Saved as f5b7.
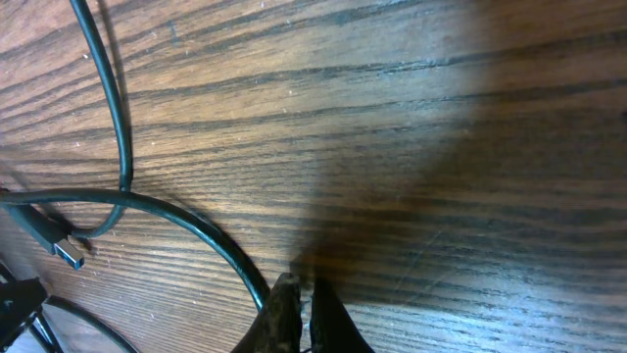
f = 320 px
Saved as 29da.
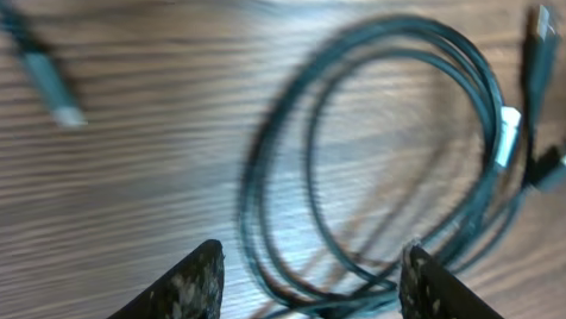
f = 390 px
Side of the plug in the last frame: right.
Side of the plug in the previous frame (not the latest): left.
